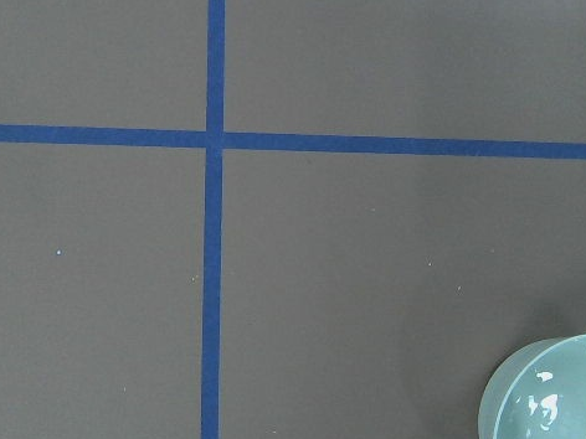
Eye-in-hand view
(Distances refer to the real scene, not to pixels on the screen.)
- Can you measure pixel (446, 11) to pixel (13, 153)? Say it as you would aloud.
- twenty-seven centimetres
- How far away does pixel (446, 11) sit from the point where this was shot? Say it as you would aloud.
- thirty-five centimetres
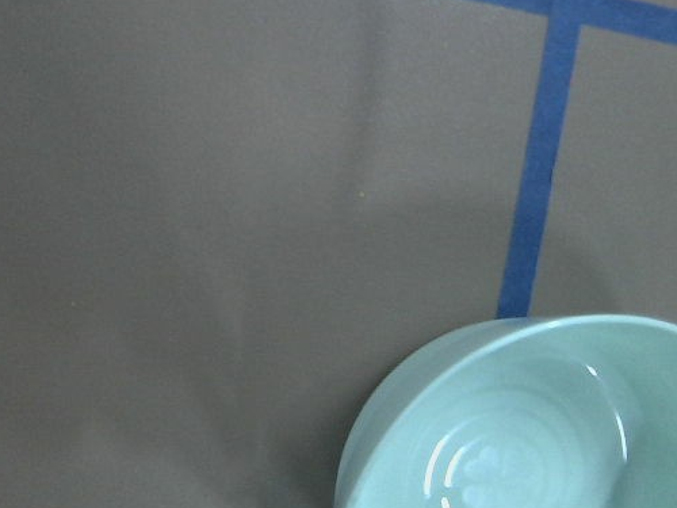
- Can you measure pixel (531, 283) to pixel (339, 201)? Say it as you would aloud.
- six centimetres
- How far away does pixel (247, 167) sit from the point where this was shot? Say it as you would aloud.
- seventeen centimetres
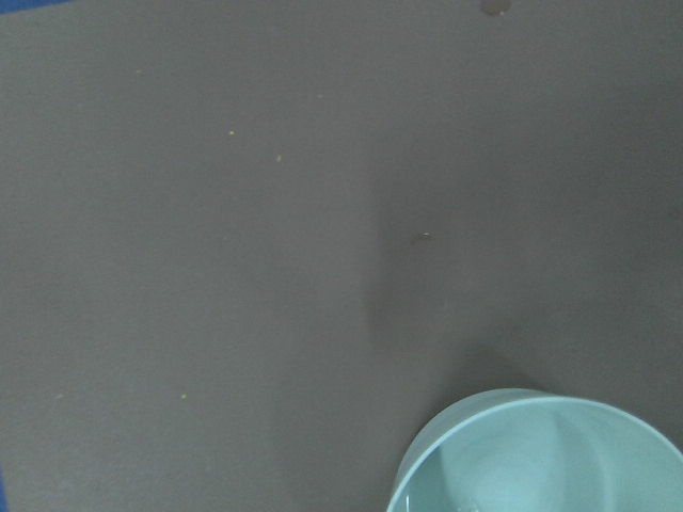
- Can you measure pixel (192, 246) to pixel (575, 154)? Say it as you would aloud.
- sixteen centimetres
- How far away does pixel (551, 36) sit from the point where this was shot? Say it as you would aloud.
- twenty centimetres
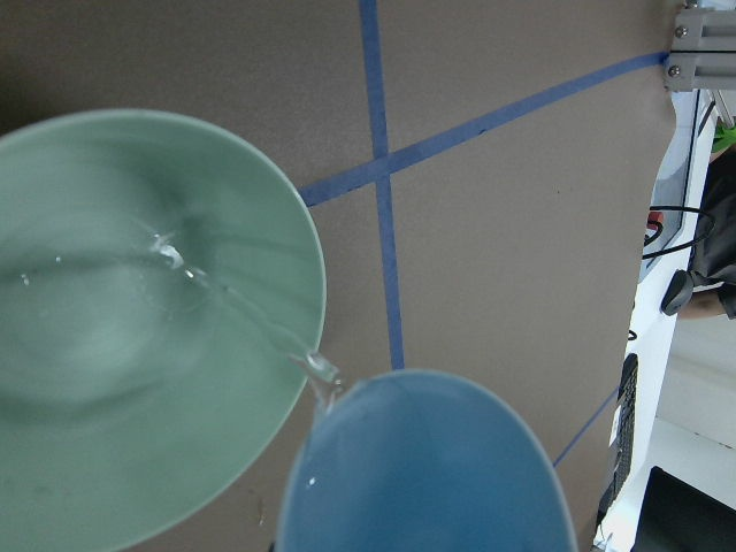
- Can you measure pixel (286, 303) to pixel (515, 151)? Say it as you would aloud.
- twenty-one centimetres
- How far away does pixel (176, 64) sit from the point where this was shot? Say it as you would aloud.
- seventeen centimetres
